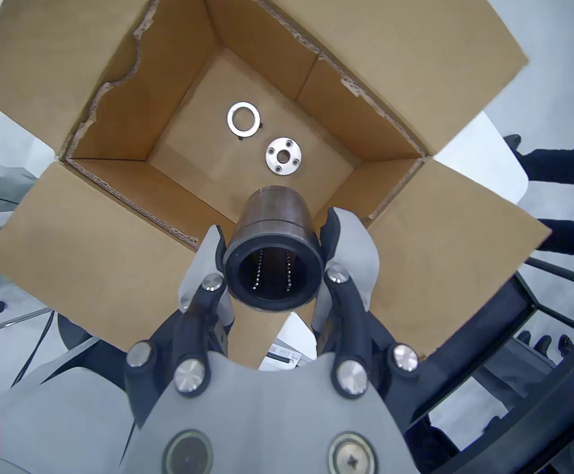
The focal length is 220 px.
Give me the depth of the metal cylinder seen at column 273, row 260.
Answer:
0.122 metres or so.
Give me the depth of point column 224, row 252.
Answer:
0.100 metres or so.
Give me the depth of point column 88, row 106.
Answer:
0.191 metres or so.
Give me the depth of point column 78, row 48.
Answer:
0.172 metres or so.
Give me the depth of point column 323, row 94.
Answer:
0.253 metres or so.
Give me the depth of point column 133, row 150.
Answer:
0.298 metres or so.
